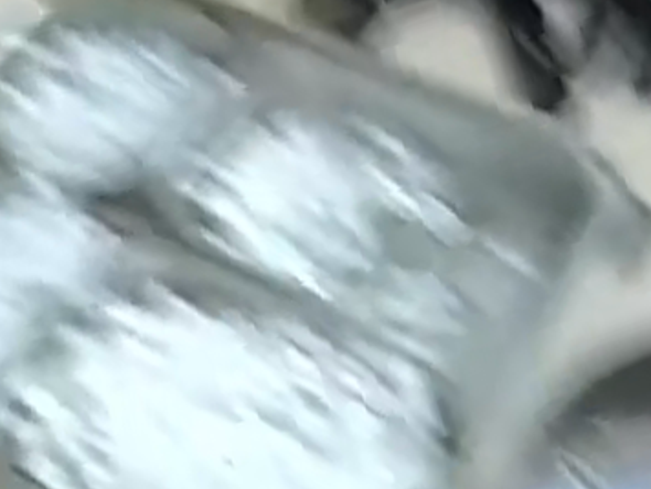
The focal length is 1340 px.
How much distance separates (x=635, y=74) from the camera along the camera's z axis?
57.2cm

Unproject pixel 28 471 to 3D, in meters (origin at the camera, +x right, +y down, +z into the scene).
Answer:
(-0.100, 0.076, 0.470)

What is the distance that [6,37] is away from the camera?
574mm

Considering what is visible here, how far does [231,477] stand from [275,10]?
24.2 centimetres

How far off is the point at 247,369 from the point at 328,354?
2.8cm

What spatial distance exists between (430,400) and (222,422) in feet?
0.239

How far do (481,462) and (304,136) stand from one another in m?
0.169

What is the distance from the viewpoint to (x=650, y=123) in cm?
56.3

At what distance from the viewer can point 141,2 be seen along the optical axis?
1.920 ft

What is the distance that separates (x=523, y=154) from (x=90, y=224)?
0.165 m

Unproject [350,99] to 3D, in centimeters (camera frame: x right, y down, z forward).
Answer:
(1.0, -6.0, 55.9)

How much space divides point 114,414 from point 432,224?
143 mm

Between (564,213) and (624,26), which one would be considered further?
(624,26)

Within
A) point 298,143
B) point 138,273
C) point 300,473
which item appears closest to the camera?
point 300,473

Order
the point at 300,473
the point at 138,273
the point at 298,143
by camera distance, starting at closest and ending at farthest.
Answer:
the point at 300,473 → the point at 138,273 → the point at 298,143

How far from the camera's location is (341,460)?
1.487 feet

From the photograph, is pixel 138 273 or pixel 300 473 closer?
pixel 300 473

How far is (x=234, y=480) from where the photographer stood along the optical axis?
0.456 metres

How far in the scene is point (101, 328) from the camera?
19.22 inches

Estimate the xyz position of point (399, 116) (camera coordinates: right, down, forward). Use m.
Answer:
(0.030, -0.053, 0.550)

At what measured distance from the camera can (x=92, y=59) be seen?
0.574 metres

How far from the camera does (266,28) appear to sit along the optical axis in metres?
0.576

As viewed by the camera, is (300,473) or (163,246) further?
(163,246)
